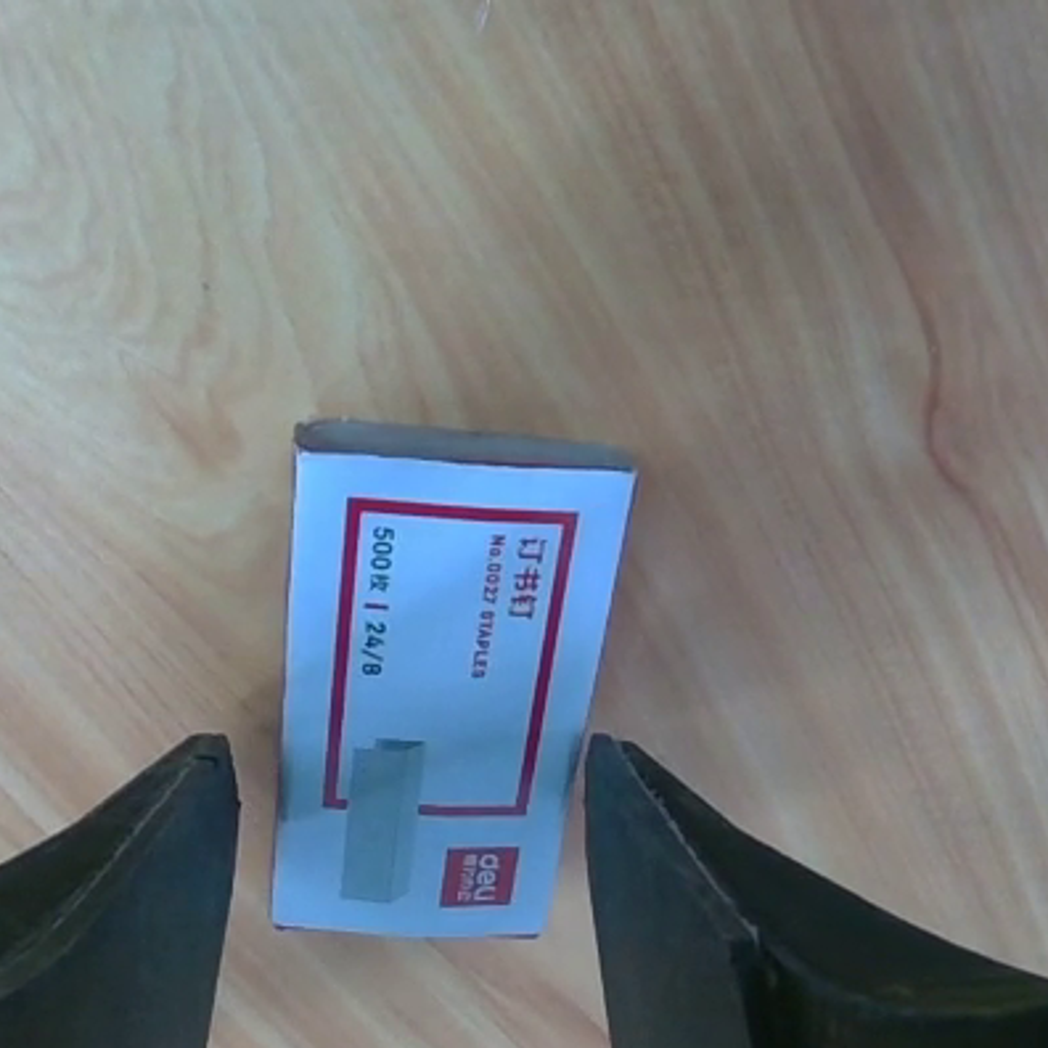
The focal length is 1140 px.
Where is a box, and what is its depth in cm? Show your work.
Location: (456, 549)
Opposite edges: (288, 672), (591, 693)
Size in the image = √((591 - 288)² + (693 - 672)²) = 304 px
True size ≈ 3.8 cm
Depth = focal length · true size / size in the image = 1140 · 3.8 / 304 = 14.2 cm
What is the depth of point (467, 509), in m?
0.129
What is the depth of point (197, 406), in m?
0.136
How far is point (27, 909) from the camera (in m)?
0.089
